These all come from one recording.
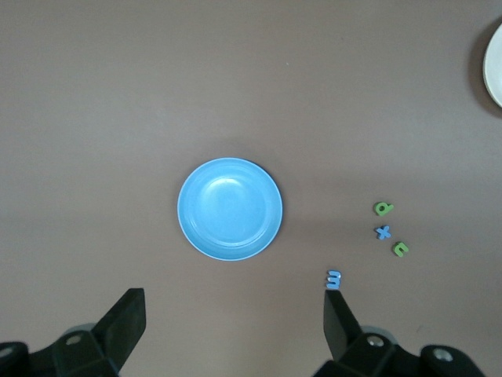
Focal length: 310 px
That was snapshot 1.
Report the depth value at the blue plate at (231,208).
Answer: 59.9 cm
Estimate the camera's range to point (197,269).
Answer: 62.2 cm
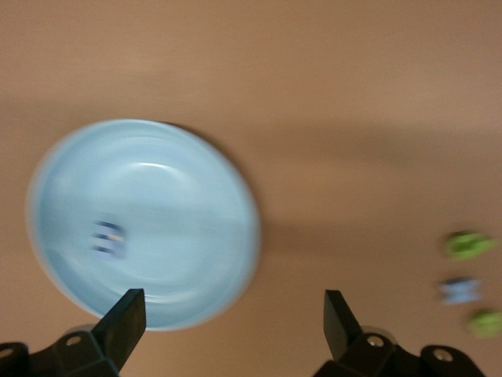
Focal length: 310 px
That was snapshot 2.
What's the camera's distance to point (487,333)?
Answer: 31.1 cm
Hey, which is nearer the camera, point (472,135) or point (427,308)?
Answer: point (472,135)
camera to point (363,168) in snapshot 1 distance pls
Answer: 59.1 cm
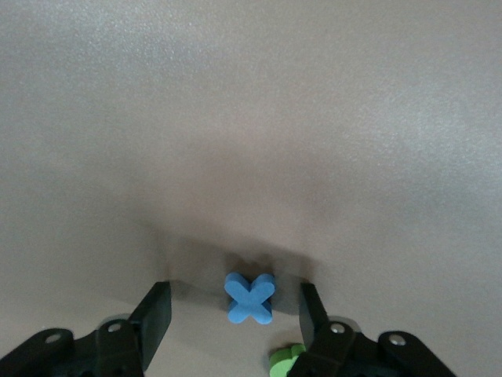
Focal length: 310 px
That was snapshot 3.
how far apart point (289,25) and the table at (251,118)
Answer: 4.0 cm
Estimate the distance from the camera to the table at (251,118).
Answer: 13.1 cm
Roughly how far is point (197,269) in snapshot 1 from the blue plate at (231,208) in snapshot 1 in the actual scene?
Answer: 14.7 cm
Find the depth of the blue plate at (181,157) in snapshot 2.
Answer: 26.8 cm
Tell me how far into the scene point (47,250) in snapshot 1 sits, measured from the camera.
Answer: 62.3 cm
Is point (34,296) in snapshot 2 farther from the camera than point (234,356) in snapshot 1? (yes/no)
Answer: no
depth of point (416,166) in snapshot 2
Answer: 27.2 cm
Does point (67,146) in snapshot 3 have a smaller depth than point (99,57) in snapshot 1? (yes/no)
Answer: yes
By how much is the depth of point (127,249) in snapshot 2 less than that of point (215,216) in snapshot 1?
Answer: 30.6 cm
